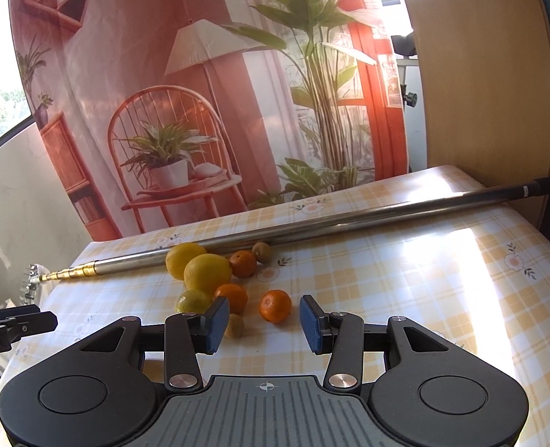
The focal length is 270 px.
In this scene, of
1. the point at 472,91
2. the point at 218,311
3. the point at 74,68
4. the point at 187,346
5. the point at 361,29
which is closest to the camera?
the point at 187,346

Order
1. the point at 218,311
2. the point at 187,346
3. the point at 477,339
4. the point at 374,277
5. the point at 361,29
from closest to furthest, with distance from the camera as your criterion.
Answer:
the point at 187,346, the point at 218,311, the point at 477,339, the point at 374,277, the point at 361,29

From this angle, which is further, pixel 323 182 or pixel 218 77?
pixel 323 182

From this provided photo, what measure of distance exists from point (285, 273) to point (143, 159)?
674 millimetres

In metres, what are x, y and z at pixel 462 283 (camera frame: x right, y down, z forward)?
(0.211, 0.064, 0.247)

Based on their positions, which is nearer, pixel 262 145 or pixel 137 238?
pixel 137 238

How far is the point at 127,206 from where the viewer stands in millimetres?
885

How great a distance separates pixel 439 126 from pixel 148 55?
76.3cm

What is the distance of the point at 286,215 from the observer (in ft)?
1.546

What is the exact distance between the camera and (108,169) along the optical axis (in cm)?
80.6

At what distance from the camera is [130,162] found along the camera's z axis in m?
0.791

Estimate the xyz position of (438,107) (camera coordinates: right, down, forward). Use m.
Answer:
(0.349, -0.251, 0.465)

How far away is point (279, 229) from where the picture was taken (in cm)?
38.6

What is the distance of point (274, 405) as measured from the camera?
0.159ft

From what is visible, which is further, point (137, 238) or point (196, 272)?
point (137, 238)

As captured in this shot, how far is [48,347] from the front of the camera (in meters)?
0.302

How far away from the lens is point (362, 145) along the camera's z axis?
0.699 meters

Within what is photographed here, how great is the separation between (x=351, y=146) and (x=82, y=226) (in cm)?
127.9

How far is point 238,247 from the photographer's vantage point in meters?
0.394

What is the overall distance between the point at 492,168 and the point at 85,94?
44.45 inches

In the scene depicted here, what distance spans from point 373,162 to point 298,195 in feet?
0.812

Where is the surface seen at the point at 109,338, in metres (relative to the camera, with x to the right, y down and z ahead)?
(-0.054, 0.037, 0.071)

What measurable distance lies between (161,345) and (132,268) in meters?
0.416
